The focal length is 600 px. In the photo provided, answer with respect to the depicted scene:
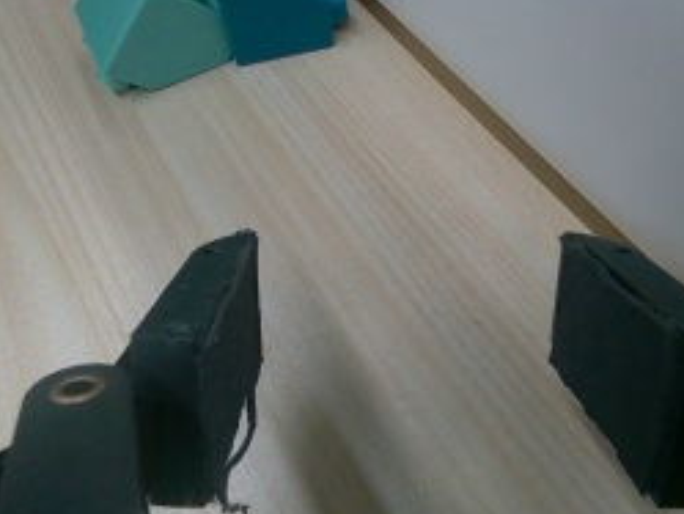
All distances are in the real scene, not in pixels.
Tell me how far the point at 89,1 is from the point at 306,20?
0.06 meters

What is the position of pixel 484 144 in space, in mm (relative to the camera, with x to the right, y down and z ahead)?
(37, -29, 152)

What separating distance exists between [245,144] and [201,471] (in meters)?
0.10

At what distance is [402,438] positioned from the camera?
0.392 ft

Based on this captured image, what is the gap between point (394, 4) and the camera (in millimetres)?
158

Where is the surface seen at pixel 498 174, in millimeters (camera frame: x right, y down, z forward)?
(39, -21, 147)

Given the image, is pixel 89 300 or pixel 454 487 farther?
pixel 89 300

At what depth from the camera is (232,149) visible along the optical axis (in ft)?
0.52

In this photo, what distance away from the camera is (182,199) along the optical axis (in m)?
0.15

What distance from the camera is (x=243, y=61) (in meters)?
0.17

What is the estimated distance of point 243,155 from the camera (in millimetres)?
156

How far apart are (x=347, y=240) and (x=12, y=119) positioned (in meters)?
0.10

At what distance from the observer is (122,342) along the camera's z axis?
13.4 centimetres

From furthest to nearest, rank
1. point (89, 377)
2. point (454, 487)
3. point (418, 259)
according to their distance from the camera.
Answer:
point (418, 259) → point (454, 487) → point (89, 377)

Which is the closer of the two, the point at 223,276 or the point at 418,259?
the point at 223,276

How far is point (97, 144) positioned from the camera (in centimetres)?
16.1
